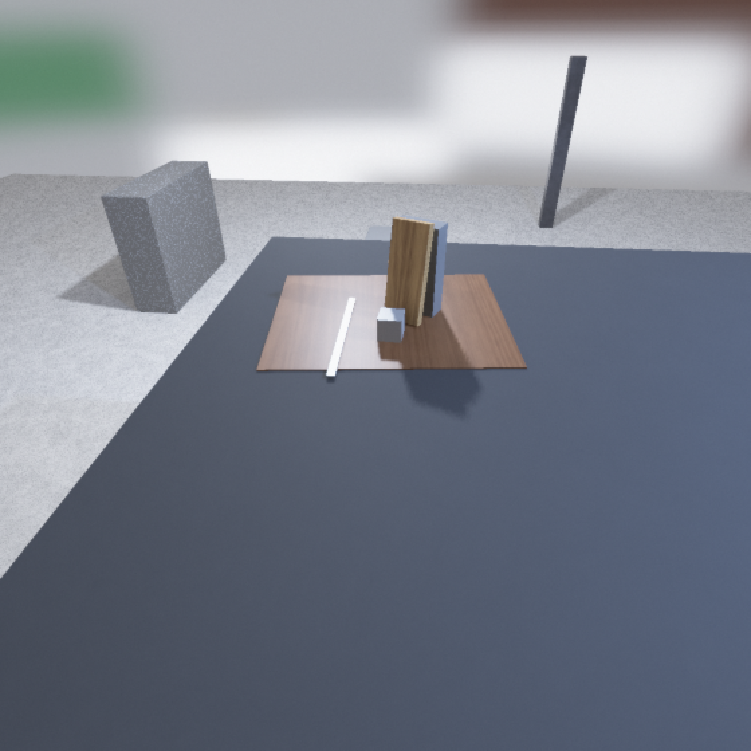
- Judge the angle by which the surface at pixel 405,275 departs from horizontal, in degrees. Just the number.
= 80
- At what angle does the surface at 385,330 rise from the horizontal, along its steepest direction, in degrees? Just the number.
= 90
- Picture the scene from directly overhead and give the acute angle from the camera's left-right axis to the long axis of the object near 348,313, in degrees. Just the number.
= 85
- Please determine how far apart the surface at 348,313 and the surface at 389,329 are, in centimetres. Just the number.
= 9.8
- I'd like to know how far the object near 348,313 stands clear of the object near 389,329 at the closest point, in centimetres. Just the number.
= 4.4
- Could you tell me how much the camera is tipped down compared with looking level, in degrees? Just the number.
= 36
